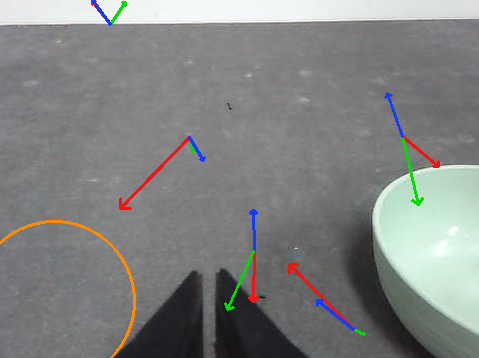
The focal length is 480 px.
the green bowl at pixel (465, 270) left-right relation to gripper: right
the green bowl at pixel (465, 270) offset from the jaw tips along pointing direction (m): 0.142
